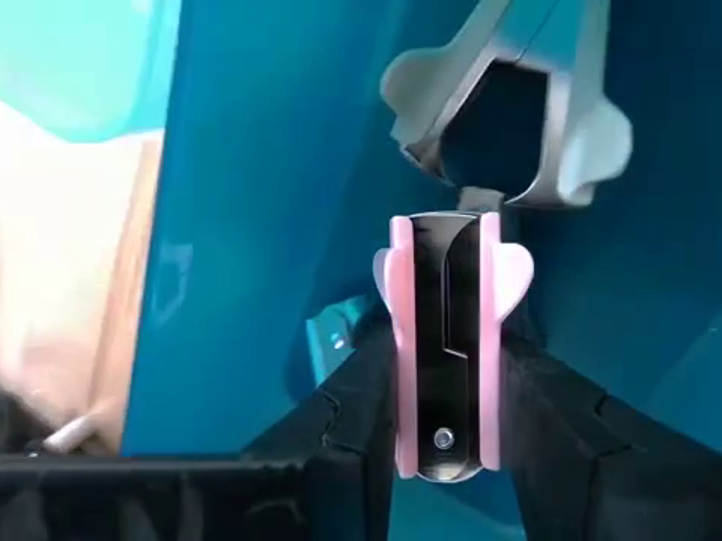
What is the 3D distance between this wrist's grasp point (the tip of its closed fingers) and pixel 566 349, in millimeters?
52

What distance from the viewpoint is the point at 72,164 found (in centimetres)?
18.7

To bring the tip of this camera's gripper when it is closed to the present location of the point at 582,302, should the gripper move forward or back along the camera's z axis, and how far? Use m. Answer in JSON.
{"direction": "forward", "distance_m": 0.024}

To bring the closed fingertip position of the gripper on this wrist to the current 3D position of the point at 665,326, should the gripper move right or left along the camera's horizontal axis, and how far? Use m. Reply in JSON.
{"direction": "right", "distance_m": 0.064}

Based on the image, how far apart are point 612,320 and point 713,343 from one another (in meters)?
0.026

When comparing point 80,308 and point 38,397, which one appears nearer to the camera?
point 80,308

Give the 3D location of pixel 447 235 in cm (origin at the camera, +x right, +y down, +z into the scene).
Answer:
(1.7, -0.7, 9.6)

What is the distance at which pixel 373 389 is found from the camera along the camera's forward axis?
0.243ft

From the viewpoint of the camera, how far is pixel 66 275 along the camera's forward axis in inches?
8.39

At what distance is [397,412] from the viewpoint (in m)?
0.091

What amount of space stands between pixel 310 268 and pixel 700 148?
0.112 meters

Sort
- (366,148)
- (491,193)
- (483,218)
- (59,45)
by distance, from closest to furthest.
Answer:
(483,218), (491,193), (366,148), (59,45)

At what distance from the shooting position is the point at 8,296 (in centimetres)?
23.5

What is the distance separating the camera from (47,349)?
23.9 centimetres

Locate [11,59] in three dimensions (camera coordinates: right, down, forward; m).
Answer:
(-0.122, -0.074, 0.180)

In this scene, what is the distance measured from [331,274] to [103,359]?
0.131 metres

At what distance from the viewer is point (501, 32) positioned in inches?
3.60

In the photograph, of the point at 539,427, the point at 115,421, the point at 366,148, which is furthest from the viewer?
the point at 115,421

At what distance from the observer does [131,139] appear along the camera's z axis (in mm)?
172

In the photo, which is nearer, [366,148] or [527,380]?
[527,380]

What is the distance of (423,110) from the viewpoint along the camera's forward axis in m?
0.102

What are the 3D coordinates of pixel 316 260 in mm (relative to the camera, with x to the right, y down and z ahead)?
(-14, -3, 157)

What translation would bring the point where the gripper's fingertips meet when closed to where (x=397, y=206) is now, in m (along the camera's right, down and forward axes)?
(-0.008, -0.039, 0.034)

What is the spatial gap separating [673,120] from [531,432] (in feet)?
0.274

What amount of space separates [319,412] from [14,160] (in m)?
0.194

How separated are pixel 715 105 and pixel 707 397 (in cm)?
7.7

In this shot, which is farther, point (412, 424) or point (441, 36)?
point (441, 36)
